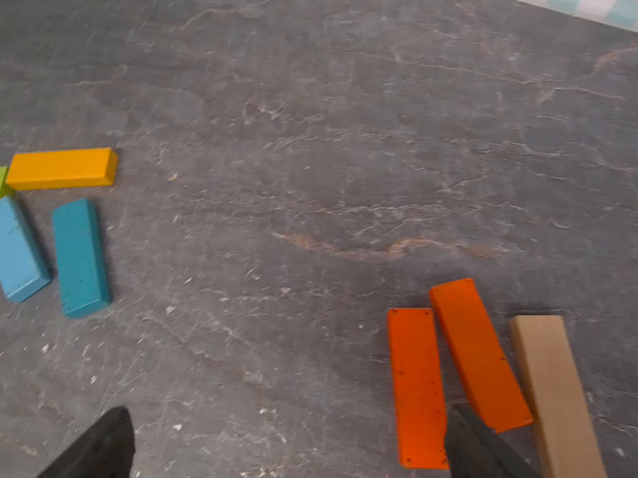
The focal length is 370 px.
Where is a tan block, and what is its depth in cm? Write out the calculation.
Pixel: (558, 398)
Endpoints: (530, 408), (584, 394)
Span in the image = sqrt((584 - 530)**2 + (408 - 394)**2) = 56 px
True span ~ 3.5 cm
Distance = focal length * true span / span in the image = 370 * 3.5 / 56 = 23.1 cm
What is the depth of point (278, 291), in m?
0.28
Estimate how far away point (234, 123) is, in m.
0.35
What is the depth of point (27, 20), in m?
0.44
